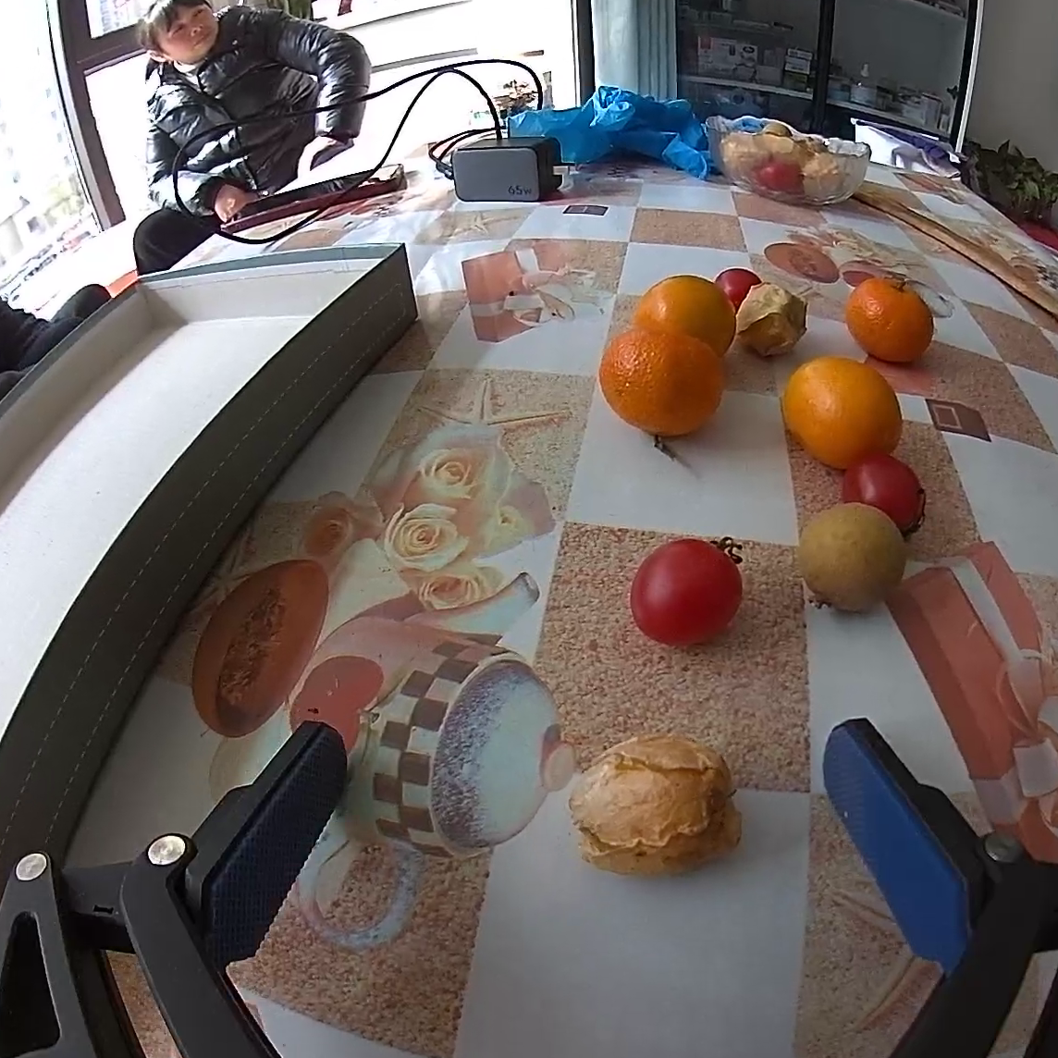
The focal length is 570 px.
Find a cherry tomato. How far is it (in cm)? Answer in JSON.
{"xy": [686, 587], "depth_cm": 11.4}
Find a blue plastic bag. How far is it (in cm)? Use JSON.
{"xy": [620, 119], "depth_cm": 31.9}
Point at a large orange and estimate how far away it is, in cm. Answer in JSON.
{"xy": [840, 408], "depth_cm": 13.9}
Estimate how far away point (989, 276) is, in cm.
27.0
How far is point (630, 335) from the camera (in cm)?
15.0
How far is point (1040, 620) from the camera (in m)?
0.12
